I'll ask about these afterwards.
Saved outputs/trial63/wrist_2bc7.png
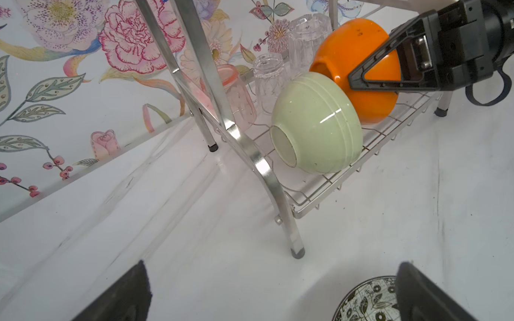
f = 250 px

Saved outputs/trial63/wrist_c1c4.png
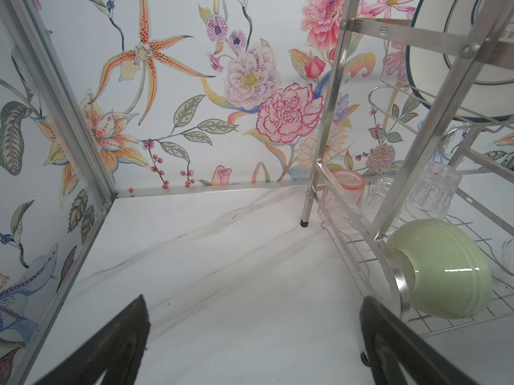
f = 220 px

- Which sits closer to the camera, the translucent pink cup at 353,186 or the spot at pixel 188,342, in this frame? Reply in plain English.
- Looks like the spot at pixel 188,342.
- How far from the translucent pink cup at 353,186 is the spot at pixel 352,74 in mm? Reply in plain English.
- Around 269 mm.
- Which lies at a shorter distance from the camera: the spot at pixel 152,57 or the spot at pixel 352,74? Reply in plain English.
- Should be the spot at pixel 152,57.
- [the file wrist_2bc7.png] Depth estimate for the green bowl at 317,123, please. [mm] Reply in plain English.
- About 244 mm.
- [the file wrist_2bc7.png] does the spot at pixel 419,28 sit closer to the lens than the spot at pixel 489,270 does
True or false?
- True.
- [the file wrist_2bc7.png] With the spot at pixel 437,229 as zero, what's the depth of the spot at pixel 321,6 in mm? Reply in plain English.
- The spot at pixel 321,6 sits 344 mm further back.
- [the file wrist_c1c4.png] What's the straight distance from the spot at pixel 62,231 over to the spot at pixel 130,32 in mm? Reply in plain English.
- Approximately 360 mm.
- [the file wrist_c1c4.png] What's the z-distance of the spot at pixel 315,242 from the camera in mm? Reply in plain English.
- 431 mm or so.
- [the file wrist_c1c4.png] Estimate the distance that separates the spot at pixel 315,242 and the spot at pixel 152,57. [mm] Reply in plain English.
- Looks like 448 mm.
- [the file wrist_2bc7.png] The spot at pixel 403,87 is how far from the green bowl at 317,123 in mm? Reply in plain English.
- Straight line: 86 mm.
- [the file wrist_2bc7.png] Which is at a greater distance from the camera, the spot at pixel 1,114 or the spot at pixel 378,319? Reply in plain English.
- The spot at pixel 1,114 sits farther back.
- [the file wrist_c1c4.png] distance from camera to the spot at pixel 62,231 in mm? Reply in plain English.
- It's about 405 mm away.
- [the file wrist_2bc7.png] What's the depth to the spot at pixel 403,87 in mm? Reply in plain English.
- That's 225 mm.
